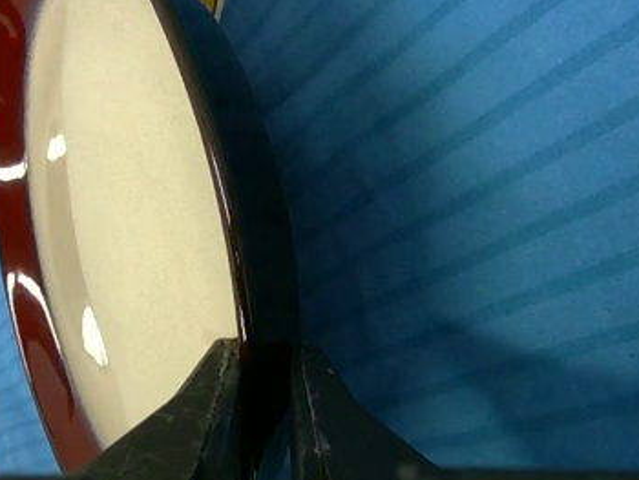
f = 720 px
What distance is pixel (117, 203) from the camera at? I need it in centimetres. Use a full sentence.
The camera is separated from pixel (117, 203) by 22.5 cm.
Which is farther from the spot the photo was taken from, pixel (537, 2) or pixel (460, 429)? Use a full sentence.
Seen from the camera, of pixel (537, 2) and pixel (460, 429) the further one is pixel (460, 429).
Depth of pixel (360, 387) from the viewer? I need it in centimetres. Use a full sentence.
Relative to the camera, pixel (360, 387) sits at a depth of 17.9 cm.
